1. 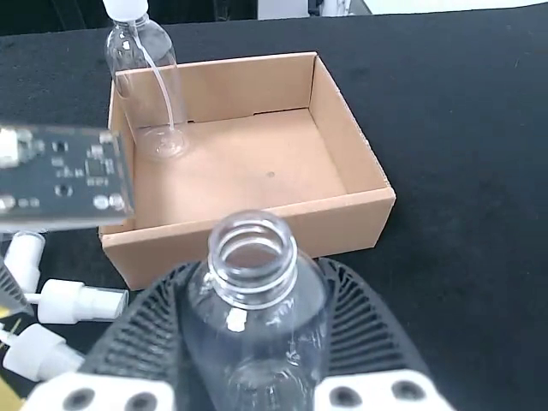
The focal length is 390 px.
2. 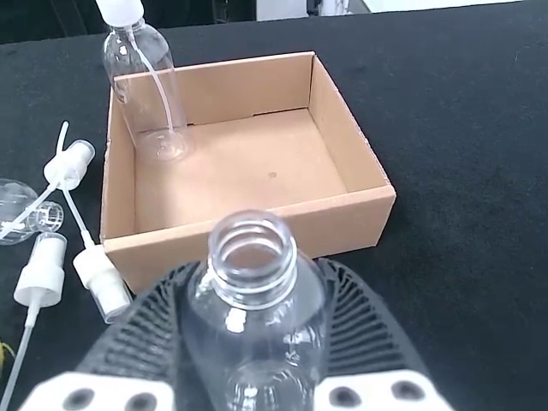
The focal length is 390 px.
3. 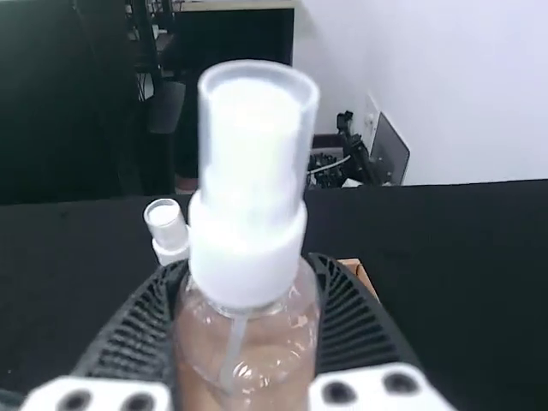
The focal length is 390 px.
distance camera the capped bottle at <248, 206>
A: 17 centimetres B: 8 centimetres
B: 8 centimetres
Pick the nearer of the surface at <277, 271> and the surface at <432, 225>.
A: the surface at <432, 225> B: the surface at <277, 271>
B: the surface at <277, 271>
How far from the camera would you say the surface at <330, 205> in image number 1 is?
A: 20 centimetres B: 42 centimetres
A: 20 centimetres
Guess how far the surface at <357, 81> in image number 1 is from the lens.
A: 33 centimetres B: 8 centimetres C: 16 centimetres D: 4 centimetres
A: 33 centimetres
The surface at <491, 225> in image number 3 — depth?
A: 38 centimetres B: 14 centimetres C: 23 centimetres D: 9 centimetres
A: 38 centimetres
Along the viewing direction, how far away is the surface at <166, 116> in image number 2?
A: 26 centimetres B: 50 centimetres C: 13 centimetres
A: 26 centimetres
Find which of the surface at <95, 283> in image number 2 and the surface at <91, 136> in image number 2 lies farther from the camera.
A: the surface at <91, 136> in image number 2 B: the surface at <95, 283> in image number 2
A: the surface at <91, 136> in image number 2
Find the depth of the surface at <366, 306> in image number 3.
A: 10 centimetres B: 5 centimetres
A: 10 centimetres
